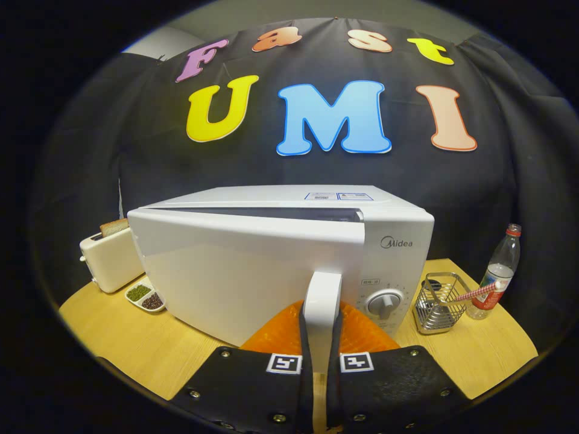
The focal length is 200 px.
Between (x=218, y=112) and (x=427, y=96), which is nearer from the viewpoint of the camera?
(x=427, y=96)

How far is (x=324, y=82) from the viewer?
1.575 ft

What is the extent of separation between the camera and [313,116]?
51.1 centimetres

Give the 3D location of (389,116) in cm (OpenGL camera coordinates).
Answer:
(26.9, 33.6, -44.2)

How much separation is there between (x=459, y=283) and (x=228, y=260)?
37.4 centimetres

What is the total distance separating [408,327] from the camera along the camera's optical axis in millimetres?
242

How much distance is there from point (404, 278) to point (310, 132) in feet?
1.681

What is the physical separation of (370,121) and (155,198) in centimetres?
85.3

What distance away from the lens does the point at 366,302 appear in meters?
0.173

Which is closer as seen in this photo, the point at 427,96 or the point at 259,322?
the point at 259,322

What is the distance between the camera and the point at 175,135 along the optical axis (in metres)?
0.637

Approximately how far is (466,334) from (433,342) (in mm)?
77

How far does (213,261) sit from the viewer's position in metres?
0.151

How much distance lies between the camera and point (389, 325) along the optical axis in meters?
0.182

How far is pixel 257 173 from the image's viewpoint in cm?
59.9

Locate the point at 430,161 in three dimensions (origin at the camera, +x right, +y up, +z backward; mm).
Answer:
(376, 182, -421)

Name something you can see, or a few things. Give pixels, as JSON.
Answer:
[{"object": "wooden table", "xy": [128, 337]}, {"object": "small divided dish", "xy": [145, 296]}, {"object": "bread slice", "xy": [114, 228]}, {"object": "cream toaster", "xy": [110, 259]}, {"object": "plastic bottle", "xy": [496, 277]}, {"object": "wire basket", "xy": [438, 304]}]

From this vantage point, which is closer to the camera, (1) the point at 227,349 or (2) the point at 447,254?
(1) the point at 227,349
